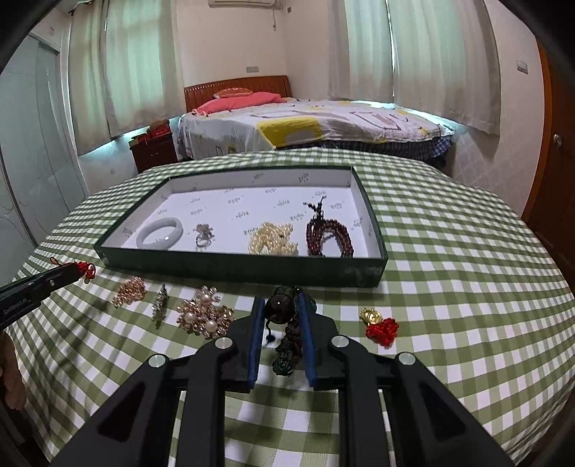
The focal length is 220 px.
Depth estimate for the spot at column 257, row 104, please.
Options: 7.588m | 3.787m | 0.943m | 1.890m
1.890m

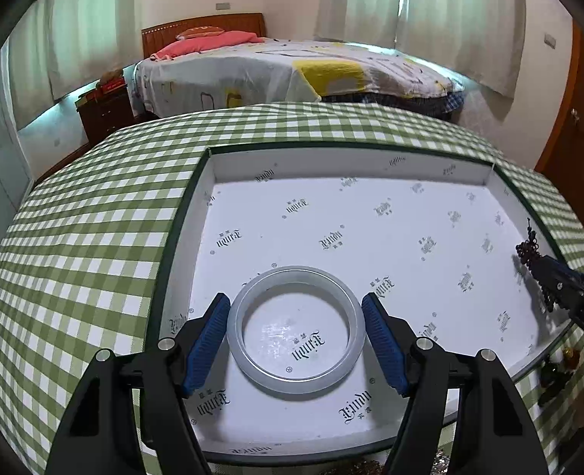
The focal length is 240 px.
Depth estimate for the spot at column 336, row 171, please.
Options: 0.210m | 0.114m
0.210m

